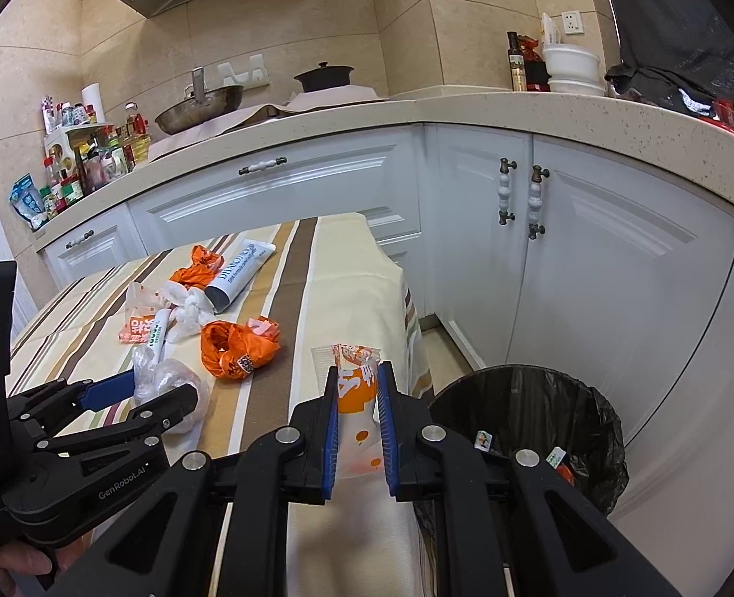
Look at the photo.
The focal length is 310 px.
Looking at the spot at (334,192) and the spot at (319,540), the one further back is the spot at (334,192).
The spot at (310,182) sits 71.0 centimeters from the camera.
The straight-line distance between the spot at (310,182) and the spot at (271,125) is 17.6 centimeters.
The depth at the spot at (310,251) is 36.4 centimeters.
